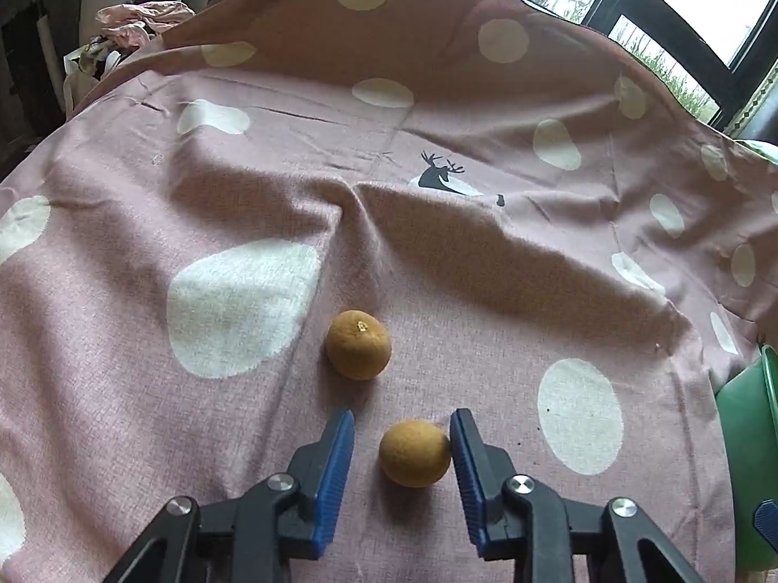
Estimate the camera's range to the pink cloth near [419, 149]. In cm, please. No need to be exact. Roughly 26cm
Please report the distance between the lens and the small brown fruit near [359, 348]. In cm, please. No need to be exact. Roughly 13cm
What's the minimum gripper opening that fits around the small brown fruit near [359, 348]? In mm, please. Roughly 26mm
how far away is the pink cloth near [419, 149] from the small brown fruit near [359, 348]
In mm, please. Roughly 204mm
